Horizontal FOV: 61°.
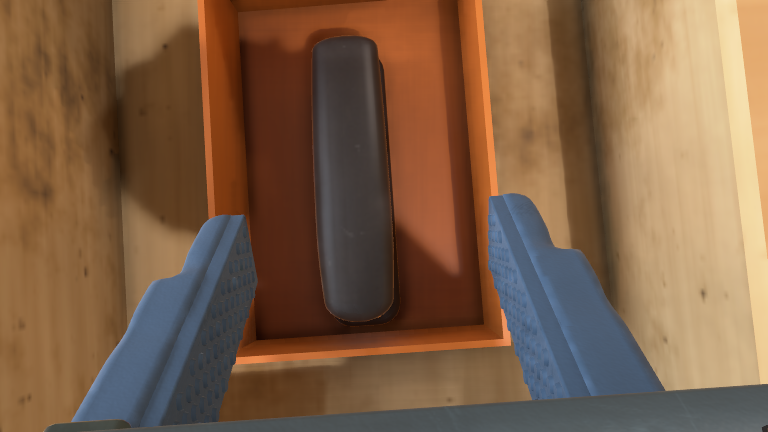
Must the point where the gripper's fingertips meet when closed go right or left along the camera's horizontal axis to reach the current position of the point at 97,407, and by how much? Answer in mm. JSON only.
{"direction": "left", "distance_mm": 40}

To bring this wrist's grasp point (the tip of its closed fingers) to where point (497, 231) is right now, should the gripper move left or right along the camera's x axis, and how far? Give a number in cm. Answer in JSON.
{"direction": "right", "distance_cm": 2.9}

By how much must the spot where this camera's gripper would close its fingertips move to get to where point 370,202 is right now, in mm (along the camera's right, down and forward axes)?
(-3, -12, 136)

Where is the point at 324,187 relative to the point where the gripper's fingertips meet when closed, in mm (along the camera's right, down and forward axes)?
(-24, -19, 139)

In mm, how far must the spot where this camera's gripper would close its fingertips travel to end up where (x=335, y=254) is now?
136

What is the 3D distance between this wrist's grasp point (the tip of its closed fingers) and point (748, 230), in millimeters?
133

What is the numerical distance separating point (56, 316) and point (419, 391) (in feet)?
0.60

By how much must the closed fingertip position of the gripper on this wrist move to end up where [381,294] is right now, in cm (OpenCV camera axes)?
(0.2, 3.0, 13.3)

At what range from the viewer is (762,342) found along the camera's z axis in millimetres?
211

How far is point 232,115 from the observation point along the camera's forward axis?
0.34 m

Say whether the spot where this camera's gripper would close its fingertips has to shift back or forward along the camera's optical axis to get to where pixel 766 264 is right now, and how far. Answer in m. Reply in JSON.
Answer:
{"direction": "forward", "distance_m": 0.049}

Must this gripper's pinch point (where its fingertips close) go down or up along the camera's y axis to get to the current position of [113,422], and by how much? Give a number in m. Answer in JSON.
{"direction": "down", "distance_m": 0.023}

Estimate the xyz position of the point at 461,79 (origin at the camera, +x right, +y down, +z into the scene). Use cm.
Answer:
(4.3, -7.6, 36.2)

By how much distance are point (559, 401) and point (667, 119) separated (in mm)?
220

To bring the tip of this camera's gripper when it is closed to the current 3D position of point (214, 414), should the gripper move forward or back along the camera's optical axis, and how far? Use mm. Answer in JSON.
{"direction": "back", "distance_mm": 43}

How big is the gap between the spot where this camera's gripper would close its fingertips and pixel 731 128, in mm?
134

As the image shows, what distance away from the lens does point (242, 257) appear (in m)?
0.15

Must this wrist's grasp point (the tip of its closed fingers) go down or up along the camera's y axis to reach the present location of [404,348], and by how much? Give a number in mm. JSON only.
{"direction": "down", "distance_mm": 52}

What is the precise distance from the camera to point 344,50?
0.32 m

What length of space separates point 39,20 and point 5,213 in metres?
0.10
